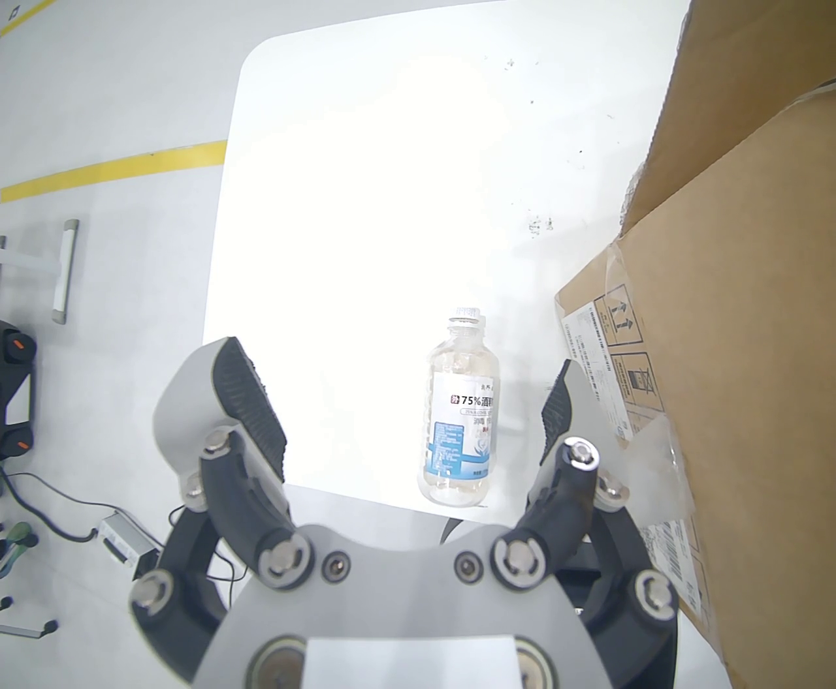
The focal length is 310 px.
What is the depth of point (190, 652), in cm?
5.3
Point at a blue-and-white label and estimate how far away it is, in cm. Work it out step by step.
Pixel: (462, 400)
Endpoints: (455, 478), (465, 375)
Apparent size = √((465 - 455)² + (478 - 375)²) = 103 px
True size ≈ 8.9 cm
Distance from the camera = focal length · true size / apparent size = 310 · 8.9 / 103 = 26.8 cm
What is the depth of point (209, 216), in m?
1.157
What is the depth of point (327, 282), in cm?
37.1
